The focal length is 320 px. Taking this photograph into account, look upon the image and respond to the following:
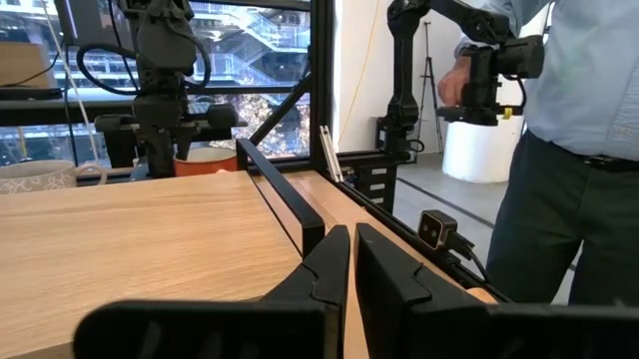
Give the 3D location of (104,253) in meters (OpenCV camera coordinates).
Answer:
(-0.126, 0.041, 0.184)

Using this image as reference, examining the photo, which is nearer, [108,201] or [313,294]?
[313,294]

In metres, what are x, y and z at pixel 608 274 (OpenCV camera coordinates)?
(0.508, 0.164, 0.568)

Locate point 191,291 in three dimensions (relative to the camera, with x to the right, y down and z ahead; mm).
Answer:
(-63, 52, 153)

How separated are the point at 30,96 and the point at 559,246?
1410 mm

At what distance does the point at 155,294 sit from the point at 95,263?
0.052 metres

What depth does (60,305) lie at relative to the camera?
0.142 meters

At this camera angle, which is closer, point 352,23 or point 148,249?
point 148,249

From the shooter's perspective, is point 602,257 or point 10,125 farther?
point 10,125

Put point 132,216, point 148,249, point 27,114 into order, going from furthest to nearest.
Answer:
1. point 27,114
2. point 132,216
3. point 148,249

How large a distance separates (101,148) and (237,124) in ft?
2.521

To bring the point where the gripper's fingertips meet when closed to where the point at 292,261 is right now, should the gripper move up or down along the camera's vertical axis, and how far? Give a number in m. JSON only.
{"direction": "down", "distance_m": 0.025}

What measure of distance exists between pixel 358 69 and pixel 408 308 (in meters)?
3.649

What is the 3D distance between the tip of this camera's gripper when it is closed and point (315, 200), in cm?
55.4

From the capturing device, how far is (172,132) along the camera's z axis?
0.464 m

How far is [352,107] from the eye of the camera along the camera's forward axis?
358.0 centimetres

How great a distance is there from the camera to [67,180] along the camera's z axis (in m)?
0.515

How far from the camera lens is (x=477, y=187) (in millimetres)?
3180

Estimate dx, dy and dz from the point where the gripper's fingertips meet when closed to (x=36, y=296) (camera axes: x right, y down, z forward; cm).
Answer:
(-14.3, 3.4, 3.9)

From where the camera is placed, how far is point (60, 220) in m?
0.219

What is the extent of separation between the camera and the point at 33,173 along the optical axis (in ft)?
1.712

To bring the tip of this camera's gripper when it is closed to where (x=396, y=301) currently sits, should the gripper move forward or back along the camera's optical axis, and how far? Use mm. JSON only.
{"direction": "back", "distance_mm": 49}

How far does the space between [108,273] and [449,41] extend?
4.121 metres

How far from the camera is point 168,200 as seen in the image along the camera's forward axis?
0.257 m

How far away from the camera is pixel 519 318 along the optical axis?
34 millimetres

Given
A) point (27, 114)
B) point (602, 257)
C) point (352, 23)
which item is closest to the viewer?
point (602, 257)

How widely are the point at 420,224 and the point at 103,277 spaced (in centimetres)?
40.6
